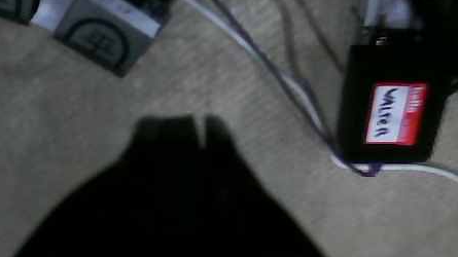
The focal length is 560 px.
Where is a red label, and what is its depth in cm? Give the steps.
Location: (391, 108)
Edge pixels: (389, 144), (401, 82)
Size in pixels = √((401 - 389)² + (144 - 82)²) = 63 px
Actual size ≈ 6.8 cm
Distance = focal length · actual size / size in pixels = 560 · 6.8 / 63 = 60.4 cm
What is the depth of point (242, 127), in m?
0.72
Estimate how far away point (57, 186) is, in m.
0.77
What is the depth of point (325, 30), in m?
0.62
